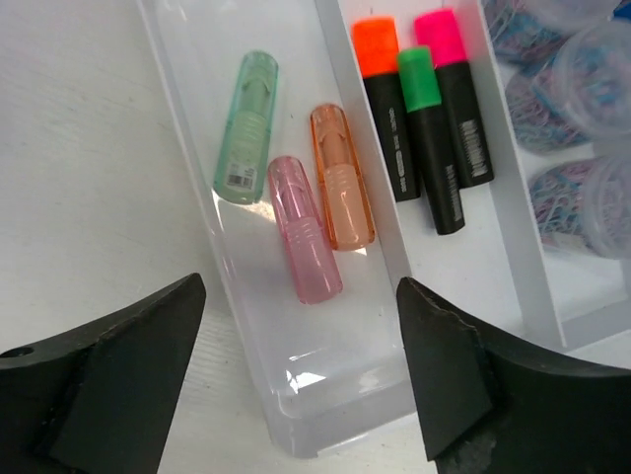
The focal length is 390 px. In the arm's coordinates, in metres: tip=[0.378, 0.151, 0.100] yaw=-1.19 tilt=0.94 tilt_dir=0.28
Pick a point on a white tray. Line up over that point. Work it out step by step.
White tray: at (325, 434)
Going straight down, the gripper lands at: (286, 276)
Gap right in the picture ≈ 0.020 m
Gap up in the picture ≈ -0.084 m
Picture right, in the arm's axes = (cos(yaw), sin(yaw)) = (cos(-1.19), sin(-1.19)) = (0.372, -0.928)
Picture up, in the arm's axes = (-sin(yaw), cos(yaw)) = (0.928, 0.372)
Move = gap right · picture right + gap up · picture up = 0.020 · (0.372, -0.928) + (-0.084) · (0.928, 0.372) = (-0.071, -0.050) m
New position = tip + move = (0.378, 0.151) + (-0.071, -0.050) = (0.307, 0.101) m
Length of the move = √((-0.071)² + (-0.050)²) = 0.087 m
Already lined up (within 0.02 m)? 0.087 ≥ 0.02, so no
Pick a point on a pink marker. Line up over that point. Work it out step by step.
Pink marker: at (307, 238)
Going straight down, the gripper lands at: (286, 276)
Gap right in the picture ≈ 0.011 m
Gap up in the picture ≈ 0.022 m
Picture right, in the arm's axes = (cos(yaw), sin(yaw)) = (cos(-1.19), sin(-1.19)) = (0.372, -0.928)
Picture up, in the arm's axes = (-sin(yaw), cos(yaw)) = (0.928, 0.372)
Move = gap right · picture right + gap up · picture up = 0.011 · (0.372, -0.928) + 0.022 · (0.928, 0.372) = (0.025, -0.002) m
New position = tip + move = (0.378, 0.151) + (0.025, -0.002) = (0.403, 0.149) m
Length of the move = √(0.025² + (-0.002)²) = 0.025 m
Already lined up (within 0.02 m)? 0.025 ≥ 0.02, so no
